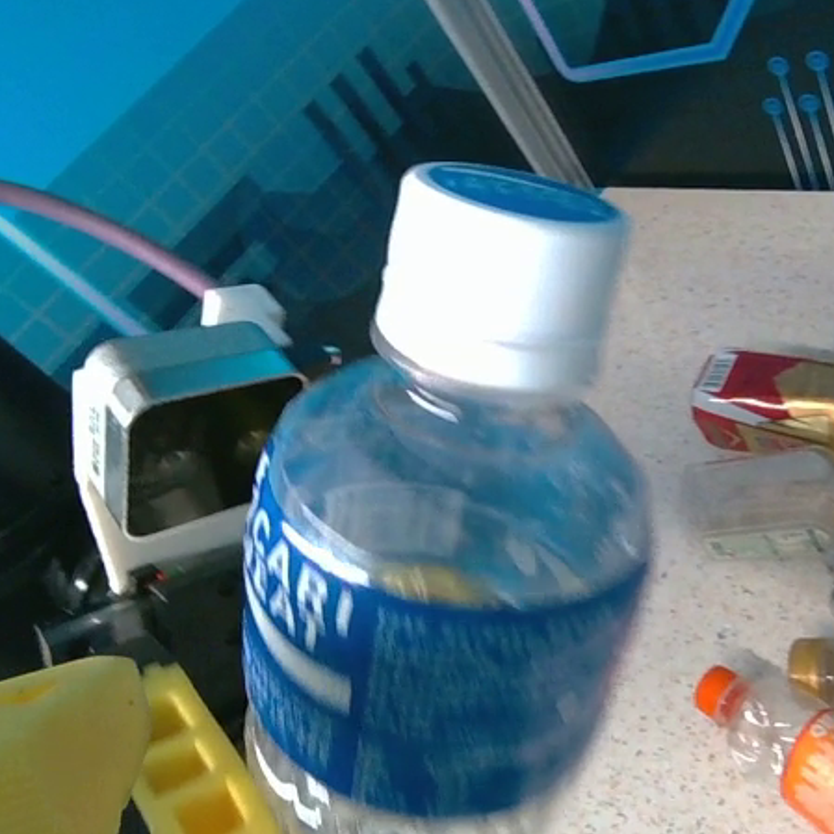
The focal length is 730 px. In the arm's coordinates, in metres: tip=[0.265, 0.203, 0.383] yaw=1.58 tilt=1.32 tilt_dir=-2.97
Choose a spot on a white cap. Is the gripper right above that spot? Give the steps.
White cap: at (504, 257)
Spot straight below the gripper: (503, 691)
Gap right in the picture ≈ 0.022 m
Gap up in the picture ≈ 0.033 m
Picture right, in the arm's axes = (cos(yaw), sin(yaw)) = (cos(1.58), sin(1.58)) = (-0.009, 1.000)
Picture up, in the arm's axes = (-sin(yaw), cos(yaw)) = (-1.000, -0.009)
Move = gap right × picture right + gap up × picture up = 0.022 × (-0.009, 1.000) + 0.033 × (-1.000, -0.009) = (-0.033, 0.022) m
Target = tip + move = (0.265, 0.203) + (-0.033, 0.022) = (0.232, 0.225) m
Distance to move = √((-0.033)² + 0.022²) = 0.040 m
Lined up (within 0.02 m)? 0.040 ≥ 0.02, so no
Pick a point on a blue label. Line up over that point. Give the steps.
Blue label: at (426, 710)
Spot straight below the gripper: (503, 691)
Gap right in the picture ≈ -0.010 m
Gap up in the picture ≈ -0.001 m
Picture right, in the arm's axes = (cos(yaw), sin(yaw)) = (cos(1.58), sin(1.58)) = (-0.009, 1.000)
Picture up, in the arm's axes = (-sin(yaw), cos(yaw)) = (-1.000, -0.009)
Move = gap right × picture right + gap up × picture up = -0.010 × (-0.009, 1.000) + (-0.001) × (-1.000, -0.009) = (0.001, -0.010) m
Target = tip + move = (0.265, 0.203) + (0.001, -0.010) = (0.266, 0.193) m
Distance to move = √(0.001² + (-0.010)²) = 0.010 m
Lined up before moving (within 0.02 m)? 0.010 < 0.02, so yes
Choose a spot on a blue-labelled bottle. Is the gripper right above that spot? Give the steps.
Blue-labelled bottle: at (450, 521)
Spot straight below the gripper: (503, 691)
Gap right in the picture ≈ 0.002 m
Gap up in the picture ≈ 0.015 m
Picture right, in the arm's axes = (cos(yaw), sin(yaw)) = (cos(1.58), sin(1.58)) = (-0.009, 1.000)
Picture up, in the arm's axes = (-sin(yaw), cos(yaw)) = (-1.000, -0.009)
Move = gap right × picture right + gap up × picture up = 0.002 × (-0.009, 1.000) + 0.015 × (-1.000, -0.009) = (-0.015, 0.002) m
Target = tip + move = (0.265, 0.203) + (-0.015, 0.002) = (0.250, 0.205) m
Distance to move = √((-0.015)² + 0.002²) = 0.015 m
Lined up (within 0.02 m)? 0.015 < 0.02, so yes
